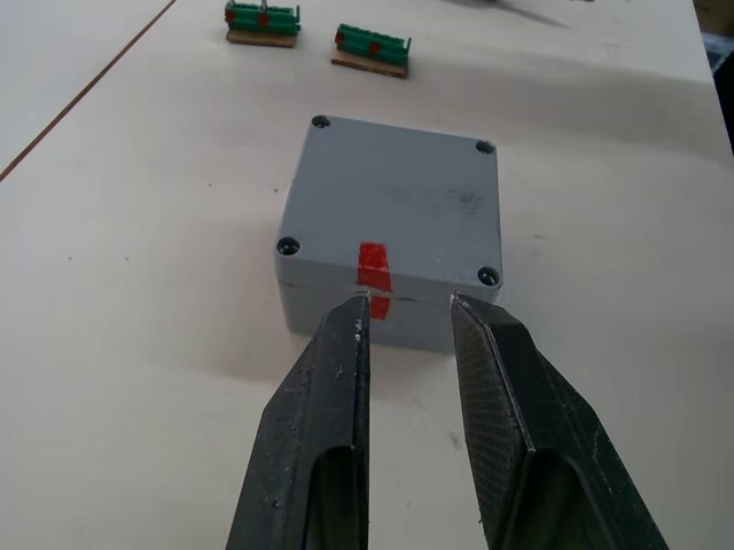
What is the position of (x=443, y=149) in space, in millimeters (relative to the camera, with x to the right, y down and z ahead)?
(30, -49, 178)

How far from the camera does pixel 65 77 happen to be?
257 millimetres

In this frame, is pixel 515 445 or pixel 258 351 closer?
pixel 515 445

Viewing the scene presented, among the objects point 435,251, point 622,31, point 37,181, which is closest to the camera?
point 435,251

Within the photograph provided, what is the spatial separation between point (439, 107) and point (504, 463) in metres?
0.249

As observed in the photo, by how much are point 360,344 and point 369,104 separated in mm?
226

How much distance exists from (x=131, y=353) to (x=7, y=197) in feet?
0.356

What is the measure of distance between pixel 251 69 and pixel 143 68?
64 millimetres

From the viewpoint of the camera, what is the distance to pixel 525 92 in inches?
11.58

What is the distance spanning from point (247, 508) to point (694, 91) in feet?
1.306

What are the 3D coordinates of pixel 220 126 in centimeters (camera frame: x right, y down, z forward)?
(-8.0, -8.1, 24.8)

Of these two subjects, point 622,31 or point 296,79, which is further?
point 622,31

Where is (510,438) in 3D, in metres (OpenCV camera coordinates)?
(0.020, 0.023, 0.062)

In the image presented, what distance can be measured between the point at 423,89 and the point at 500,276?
17.8 cm

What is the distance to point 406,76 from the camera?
28.9 cm

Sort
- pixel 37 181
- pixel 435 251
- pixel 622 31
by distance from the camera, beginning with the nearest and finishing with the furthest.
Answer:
pixel 435 251
pixel 37 181
pixel 622 31

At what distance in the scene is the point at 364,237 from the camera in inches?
5.97

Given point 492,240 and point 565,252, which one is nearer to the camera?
point 492,240

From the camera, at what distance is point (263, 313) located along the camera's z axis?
0.190 metres

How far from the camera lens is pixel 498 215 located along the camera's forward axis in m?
0.163

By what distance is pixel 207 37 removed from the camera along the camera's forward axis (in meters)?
0.289

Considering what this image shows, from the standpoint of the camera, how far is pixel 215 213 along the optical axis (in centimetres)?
21.5

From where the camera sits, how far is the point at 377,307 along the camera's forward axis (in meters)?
0.163
